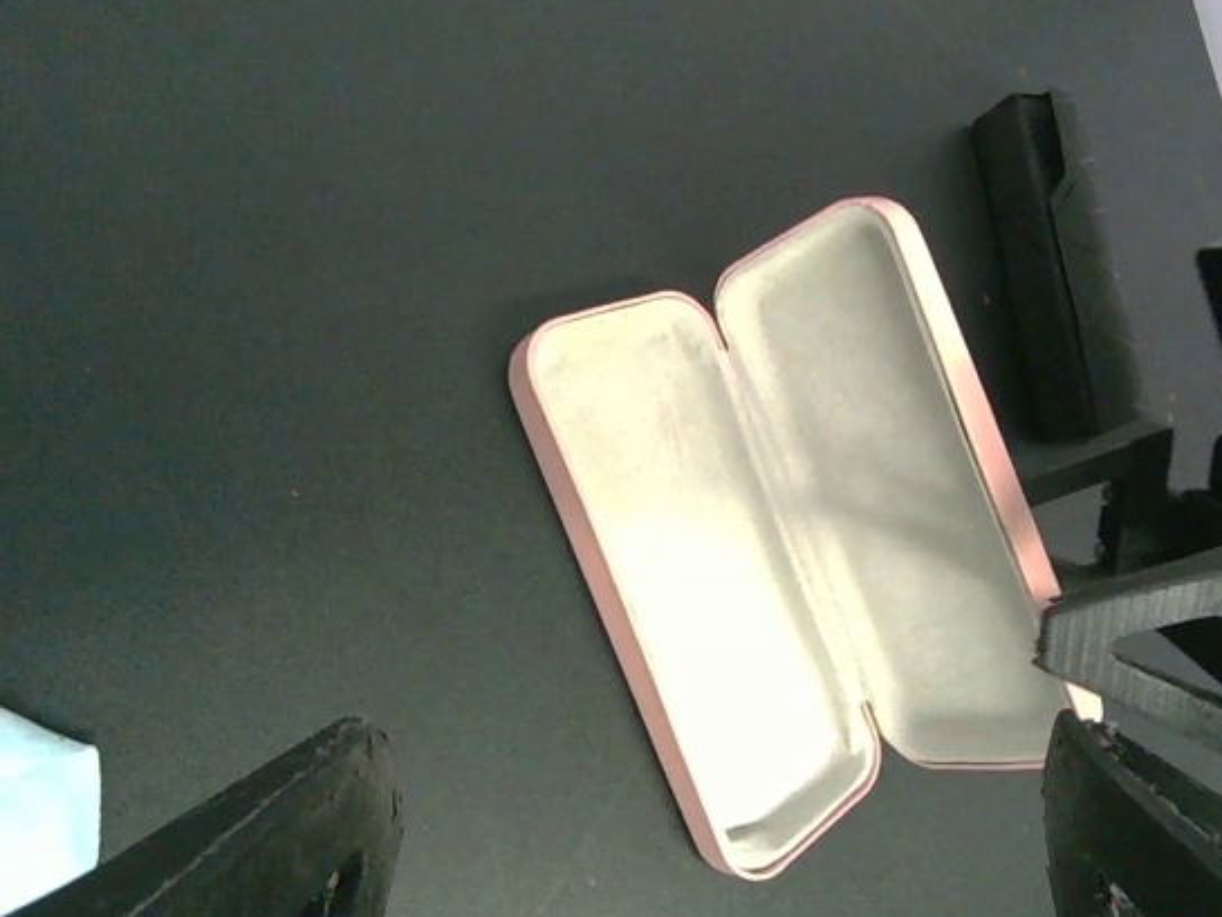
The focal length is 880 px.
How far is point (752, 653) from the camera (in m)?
0.27
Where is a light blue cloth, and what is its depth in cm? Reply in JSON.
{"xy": [48, 770], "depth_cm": 16.1}
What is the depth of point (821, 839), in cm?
27.2
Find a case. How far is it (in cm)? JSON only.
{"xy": [779, 474], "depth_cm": 28.5}
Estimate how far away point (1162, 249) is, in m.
0.53
